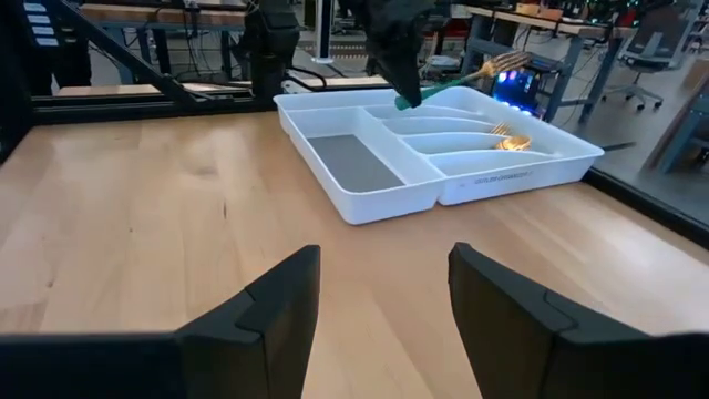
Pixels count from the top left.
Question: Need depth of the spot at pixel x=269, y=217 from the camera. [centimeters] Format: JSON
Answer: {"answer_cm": 38.8}

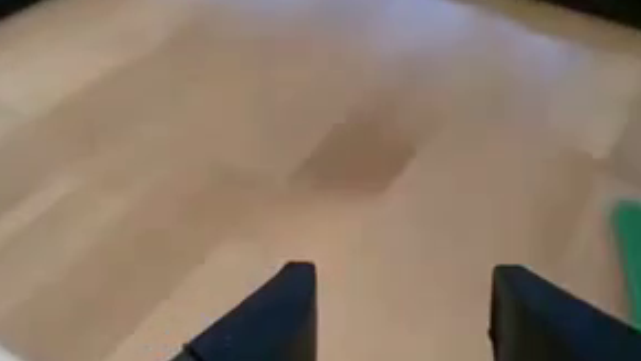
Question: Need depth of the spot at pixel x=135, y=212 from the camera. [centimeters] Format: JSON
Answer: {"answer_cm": 34.2}

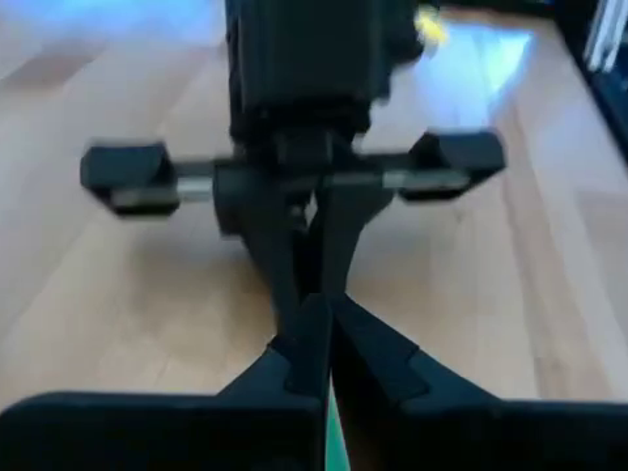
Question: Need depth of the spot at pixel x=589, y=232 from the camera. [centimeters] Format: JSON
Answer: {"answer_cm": 26.3}

